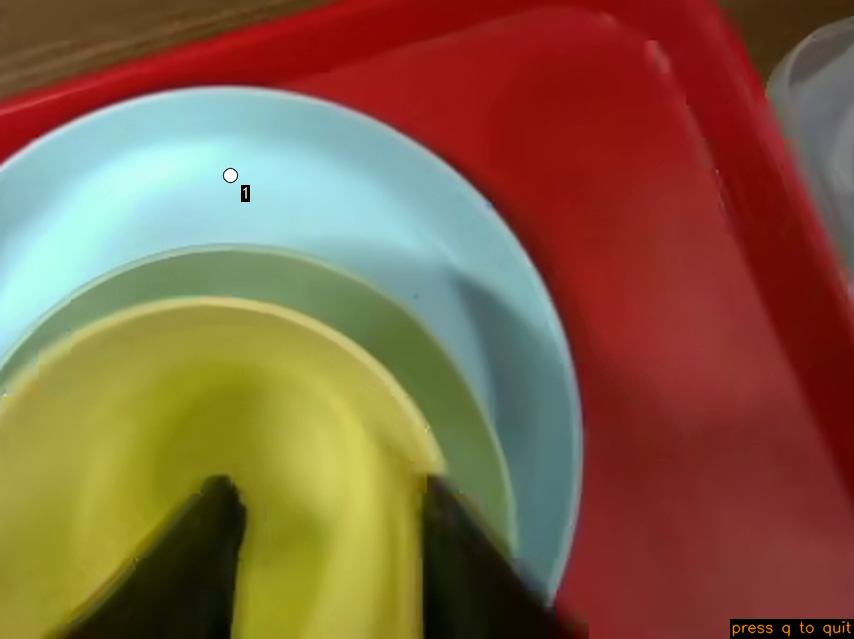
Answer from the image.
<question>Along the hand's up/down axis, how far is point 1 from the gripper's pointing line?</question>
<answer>Shift 17 mm up to line up.</answer>
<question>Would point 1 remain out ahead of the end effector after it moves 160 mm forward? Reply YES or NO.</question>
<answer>NO</answer>
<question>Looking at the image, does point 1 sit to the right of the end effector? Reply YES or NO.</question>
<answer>NO</answer>
